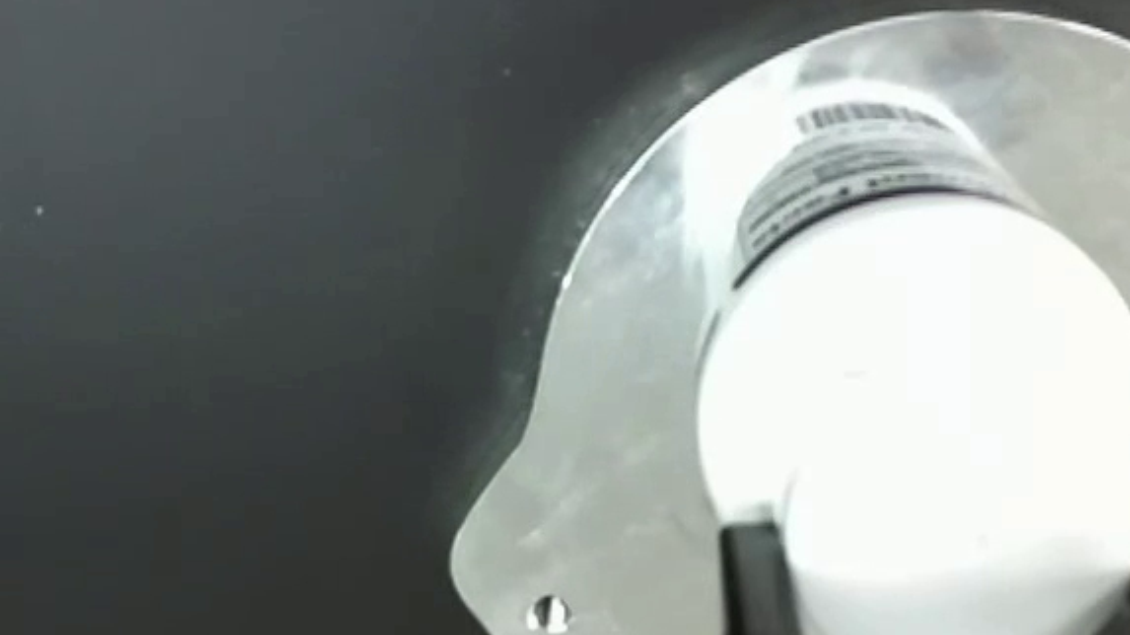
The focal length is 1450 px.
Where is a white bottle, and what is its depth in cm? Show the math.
Location: (927, 357)
Opposite edges: (782, 524), (1070, 241)
Apparent size = √((1070 - 782)² + (524 - 241)²) = 404 px
Real size ≈ 4.6 cm
Depth = focal length × real size / apparent size = 1450 × 4.6 / 404 = 16.5 cm
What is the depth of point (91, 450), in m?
0.280
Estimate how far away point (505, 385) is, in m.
0.276
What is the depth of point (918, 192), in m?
0.177
